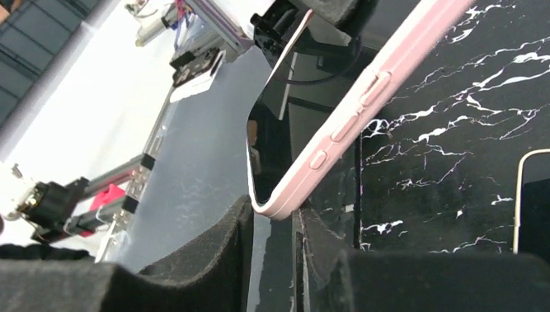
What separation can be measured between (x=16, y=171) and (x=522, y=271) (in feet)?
3.585

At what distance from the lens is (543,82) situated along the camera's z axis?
319 mm

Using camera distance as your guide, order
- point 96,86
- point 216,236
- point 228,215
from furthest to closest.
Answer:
1. point 96,86
2. point 228,215
3. point 216,236

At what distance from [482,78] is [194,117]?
23.13 inches

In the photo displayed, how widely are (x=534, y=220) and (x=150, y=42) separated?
139.0cm

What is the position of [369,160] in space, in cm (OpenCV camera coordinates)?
(10.9, 0.5, 40.4)

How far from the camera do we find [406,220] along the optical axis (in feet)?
1.095

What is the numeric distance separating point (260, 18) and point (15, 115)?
6.527 ft

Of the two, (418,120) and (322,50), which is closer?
(322,50)

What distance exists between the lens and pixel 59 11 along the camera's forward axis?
7.504 feet

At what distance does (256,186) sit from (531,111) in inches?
11.86

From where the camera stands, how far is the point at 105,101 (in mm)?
1422

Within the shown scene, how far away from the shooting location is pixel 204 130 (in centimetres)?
73.0

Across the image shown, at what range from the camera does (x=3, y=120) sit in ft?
6.246

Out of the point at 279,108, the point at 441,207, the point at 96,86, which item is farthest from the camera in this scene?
the point at 96,86

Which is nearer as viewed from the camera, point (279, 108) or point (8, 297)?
point (8, 297)

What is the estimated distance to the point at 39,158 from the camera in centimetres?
158.9

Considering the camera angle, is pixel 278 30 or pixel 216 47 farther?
pixel 216 47

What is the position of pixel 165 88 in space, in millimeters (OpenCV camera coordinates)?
(-309, -190, 1028)

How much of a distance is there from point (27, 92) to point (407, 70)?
242.2cm

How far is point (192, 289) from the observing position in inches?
2.41

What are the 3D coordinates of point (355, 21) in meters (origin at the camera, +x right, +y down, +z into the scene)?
(0.027, -0.045, 0.120)

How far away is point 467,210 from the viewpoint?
0.301 m
